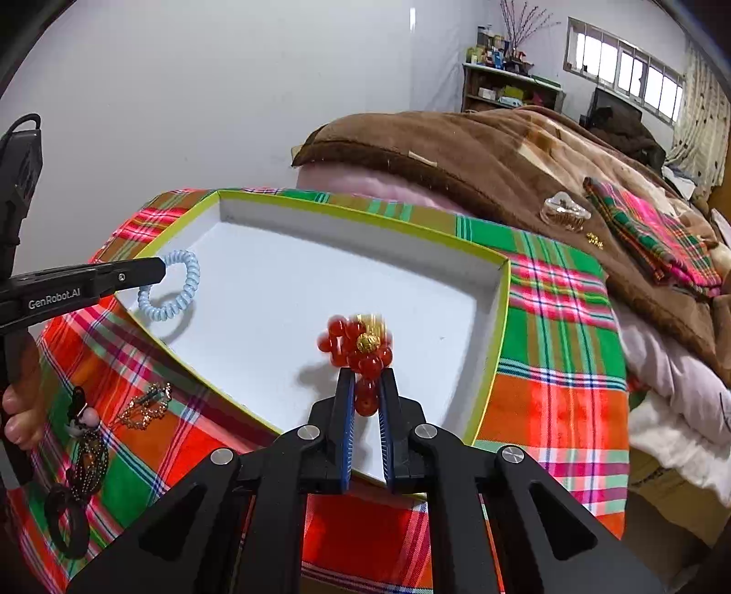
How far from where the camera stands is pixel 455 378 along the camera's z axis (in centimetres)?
14.9

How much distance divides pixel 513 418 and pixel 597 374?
0.077 metres

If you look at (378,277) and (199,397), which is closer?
(199,397)

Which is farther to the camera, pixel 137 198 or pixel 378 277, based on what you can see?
pixel 137 198

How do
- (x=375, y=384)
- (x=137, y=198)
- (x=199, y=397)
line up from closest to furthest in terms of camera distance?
(x=375, y=384) → (x=199, y=397) → (x=137, y=198)

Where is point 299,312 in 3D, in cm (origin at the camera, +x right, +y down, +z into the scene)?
(-4.2, 0.3, 18.2)

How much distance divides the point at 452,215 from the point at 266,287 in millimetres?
179

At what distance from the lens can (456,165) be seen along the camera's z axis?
316 millimetres

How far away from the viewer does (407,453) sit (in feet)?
0.228

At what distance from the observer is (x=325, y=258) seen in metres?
0.215

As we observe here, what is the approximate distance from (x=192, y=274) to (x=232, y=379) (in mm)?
76

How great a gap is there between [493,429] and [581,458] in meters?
0.064

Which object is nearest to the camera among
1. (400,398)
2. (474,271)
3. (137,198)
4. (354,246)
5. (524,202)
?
(400,398)

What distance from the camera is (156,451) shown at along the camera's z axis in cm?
11.9

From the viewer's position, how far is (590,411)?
0.124 m

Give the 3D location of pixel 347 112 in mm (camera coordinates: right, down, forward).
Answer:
(-69, -859, 1029)

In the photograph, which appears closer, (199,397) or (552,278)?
(199,397)

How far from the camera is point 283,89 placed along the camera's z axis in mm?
758

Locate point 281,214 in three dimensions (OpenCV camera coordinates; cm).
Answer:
(-7.2, -8.1, 23.2)

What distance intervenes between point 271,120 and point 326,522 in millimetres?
1091

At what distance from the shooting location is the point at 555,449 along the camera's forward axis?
11.4 cm

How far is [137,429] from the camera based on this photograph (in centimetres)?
12.6

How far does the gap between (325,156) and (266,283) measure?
25.6 centimetres
